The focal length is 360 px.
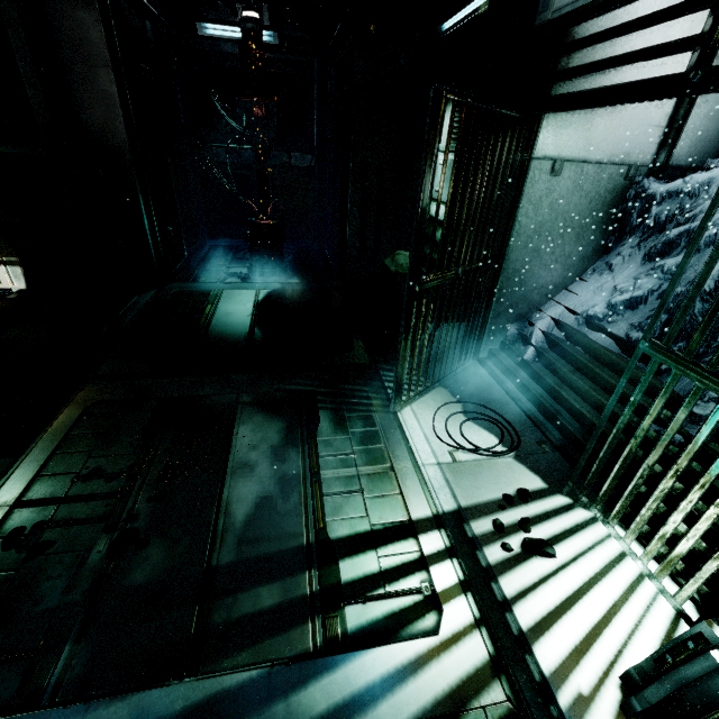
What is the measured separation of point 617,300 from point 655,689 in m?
3.54

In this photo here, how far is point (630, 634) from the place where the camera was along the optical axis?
2.30m

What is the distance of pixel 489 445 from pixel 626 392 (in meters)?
1.43

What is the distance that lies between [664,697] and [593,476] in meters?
1.46

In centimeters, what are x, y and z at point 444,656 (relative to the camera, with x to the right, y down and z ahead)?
(50, 177, 214)

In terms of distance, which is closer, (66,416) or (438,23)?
(66,416)

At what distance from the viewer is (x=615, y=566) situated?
2.68 metres

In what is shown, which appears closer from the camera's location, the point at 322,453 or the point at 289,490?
the point at 289,490

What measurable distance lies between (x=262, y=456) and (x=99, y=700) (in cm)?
180

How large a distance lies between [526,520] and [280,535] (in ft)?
6.46

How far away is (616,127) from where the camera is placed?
3.97 m

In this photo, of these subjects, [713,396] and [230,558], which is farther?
[713,396]

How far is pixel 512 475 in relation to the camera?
134 inches

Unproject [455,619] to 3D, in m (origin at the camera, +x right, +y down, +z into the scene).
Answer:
(0.62, 1.67, 2.31)

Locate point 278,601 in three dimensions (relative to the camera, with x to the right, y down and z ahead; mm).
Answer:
(-528, 1569, 2330)

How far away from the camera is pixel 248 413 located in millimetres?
3916

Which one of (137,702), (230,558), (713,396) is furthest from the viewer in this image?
(713,396)

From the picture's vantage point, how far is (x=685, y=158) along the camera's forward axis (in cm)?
429

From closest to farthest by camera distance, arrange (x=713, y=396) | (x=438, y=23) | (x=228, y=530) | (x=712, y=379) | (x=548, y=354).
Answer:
(x=712, y=379), (x=228, y=530), (x=713, y=396), (x=548, y=354), (x=438, y=23)

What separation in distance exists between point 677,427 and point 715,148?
416 cm

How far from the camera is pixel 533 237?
4.46m

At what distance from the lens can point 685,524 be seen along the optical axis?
110 inches

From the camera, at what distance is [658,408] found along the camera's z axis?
2.46 meters
